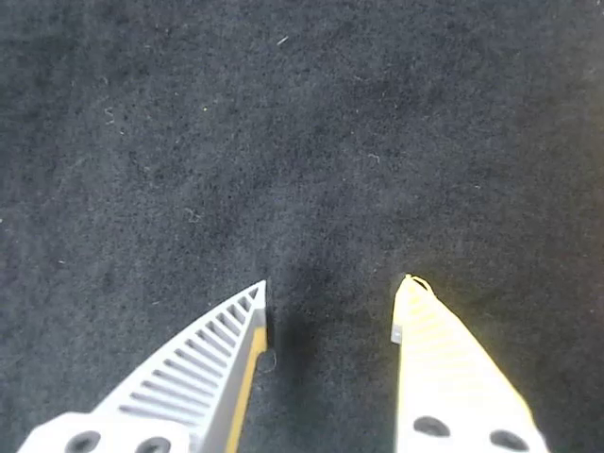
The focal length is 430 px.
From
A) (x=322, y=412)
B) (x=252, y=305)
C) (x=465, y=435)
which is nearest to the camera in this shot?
(x=465, y=435)

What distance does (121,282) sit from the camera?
139 mm

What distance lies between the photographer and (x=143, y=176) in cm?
14.3

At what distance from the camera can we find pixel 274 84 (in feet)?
0.473

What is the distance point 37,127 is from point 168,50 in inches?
2.06

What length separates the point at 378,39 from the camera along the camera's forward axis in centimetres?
14.4

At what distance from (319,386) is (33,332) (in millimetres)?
94

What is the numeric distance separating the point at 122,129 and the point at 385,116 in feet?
0.289

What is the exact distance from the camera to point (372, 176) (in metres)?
0.138

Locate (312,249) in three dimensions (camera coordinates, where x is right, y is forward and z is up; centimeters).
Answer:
(0.7, 13.6, -0.9)

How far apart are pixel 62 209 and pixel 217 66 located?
0.071 m

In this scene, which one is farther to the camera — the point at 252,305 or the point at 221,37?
the point at 221,37

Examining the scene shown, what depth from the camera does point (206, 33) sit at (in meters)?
0.148

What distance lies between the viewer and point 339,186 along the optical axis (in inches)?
5.44

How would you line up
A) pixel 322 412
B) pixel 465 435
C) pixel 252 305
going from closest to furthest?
pixel 465 435 < pixel 252 305 < pixel 322 412

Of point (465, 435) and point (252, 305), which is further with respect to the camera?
point (252, 305)

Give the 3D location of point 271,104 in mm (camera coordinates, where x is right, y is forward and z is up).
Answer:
(-7, 143, 39)

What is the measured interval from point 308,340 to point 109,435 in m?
0.073

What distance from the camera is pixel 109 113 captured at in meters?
0.147

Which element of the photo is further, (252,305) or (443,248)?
(443,248)

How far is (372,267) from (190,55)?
0.094m

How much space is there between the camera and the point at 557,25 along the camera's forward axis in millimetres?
139

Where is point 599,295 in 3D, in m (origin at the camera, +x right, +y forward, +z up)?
(0.092, 0.128, -0.022)
